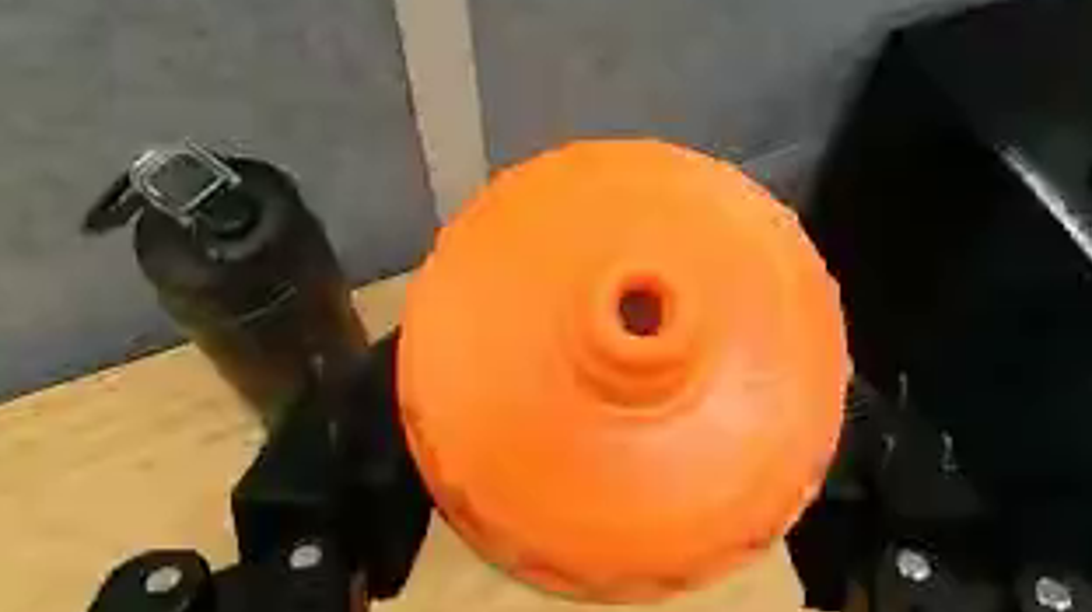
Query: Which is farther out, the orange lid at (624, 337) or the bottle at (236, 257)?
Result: Probably the bottle.
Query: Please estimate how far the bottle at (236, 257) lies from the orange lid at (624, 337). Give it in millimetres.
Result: Around 268 millimetres, point to point.
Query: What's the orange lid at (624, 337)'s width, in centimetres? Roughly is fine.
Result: The orange lid at (624, 337): about 6 centimetres.
